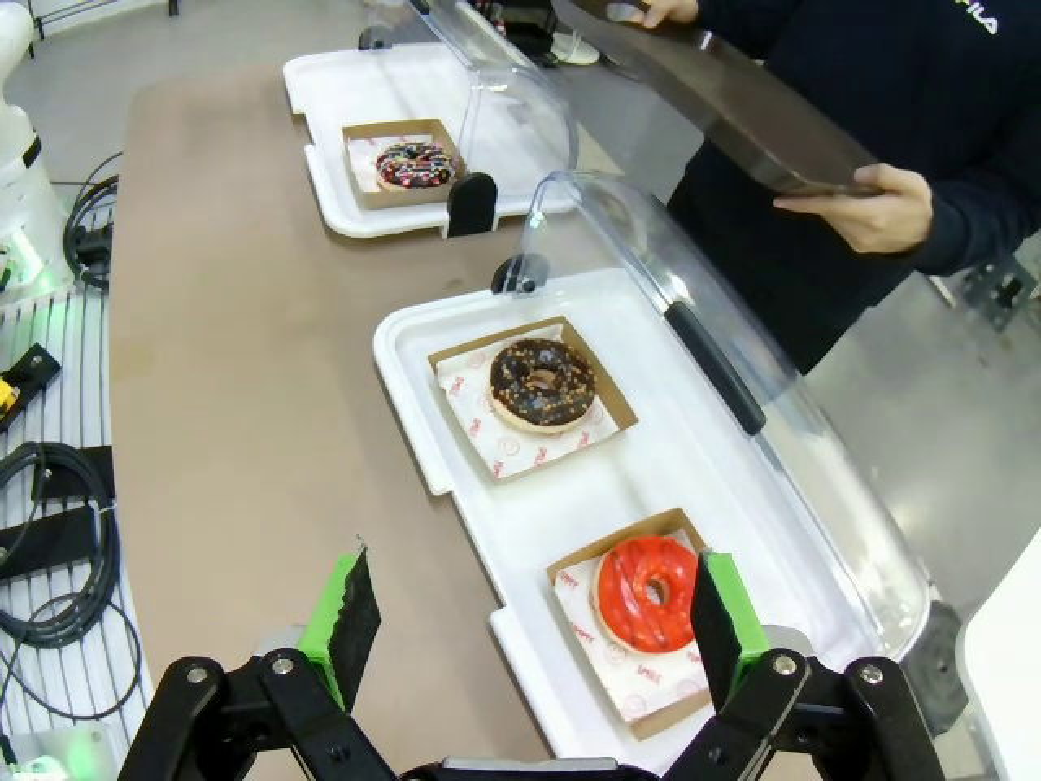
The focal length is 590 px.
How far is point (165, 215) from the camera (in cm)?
56.8
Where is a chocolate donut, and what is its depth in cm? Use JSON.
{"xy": [544, 383], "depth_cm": 50.5}
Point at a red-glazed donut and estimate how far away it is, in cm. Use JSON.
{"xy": [641, 568], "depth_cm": 42.2}
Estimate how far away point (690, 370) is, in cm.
58.0
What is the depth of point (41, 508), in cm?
48.7
